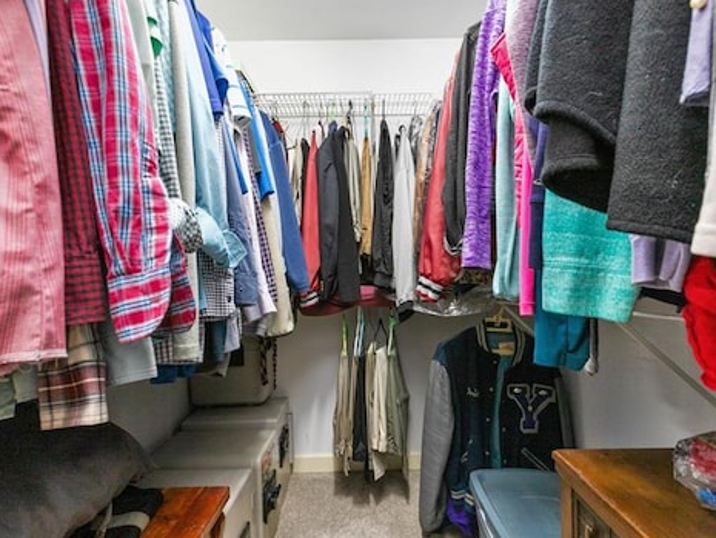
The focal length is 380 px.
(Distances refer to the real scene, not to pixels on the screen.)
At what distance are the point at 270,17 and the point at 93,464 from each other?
1.81 metres

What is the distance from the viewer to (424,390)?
77.7 inches

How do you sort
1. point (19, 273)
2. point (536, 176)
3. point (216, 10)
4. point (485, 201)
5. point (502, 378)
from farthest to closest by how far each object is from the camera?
1. point (216, 10)
2. point (502, 378)
3. point (485, 201)
4. point (536, 176)
5. point (19, 273)

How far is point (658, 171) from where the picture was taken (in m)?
0.33

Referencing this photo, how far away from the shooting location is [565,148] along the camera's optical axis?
0.39 m

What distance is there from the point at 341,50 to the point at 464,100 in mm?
1179

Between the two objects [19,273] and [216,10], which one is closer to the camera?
[19,273]

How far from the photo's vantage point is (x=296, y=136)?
1.93 meters

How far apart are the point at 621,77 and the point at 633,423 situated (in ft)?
3.36

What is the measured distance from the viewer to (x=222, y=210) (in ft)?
2.33

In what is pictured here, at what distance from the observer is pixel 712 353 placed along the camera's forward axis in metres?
0.40

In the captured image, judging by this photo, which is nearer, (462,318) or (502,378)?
(502,378)

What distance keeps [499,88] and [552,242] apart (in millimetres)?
416

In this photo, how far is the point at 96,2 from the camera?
1.43ft

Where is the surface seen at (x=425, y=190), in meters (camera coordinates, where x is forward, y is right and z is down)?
(1.35, 0.24, -0.27)

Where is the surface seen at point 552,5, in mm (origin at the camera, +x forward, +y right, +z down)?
(414, 206, -278)

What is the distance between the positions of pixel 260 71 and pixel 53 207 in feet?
5.93

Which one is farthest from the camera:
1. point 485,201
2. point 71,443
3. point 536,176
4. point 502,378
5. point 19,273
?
point 502,378

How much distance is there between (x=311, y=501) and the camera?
168 cm

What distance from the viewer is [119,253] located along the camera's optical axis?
0.43m

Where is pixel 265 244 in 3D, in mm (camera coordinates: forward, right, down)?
(1022, -245, -62)

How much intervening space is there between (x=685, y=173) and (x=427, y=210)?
0.92m

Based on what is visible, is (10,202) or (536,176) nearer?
(10,202)
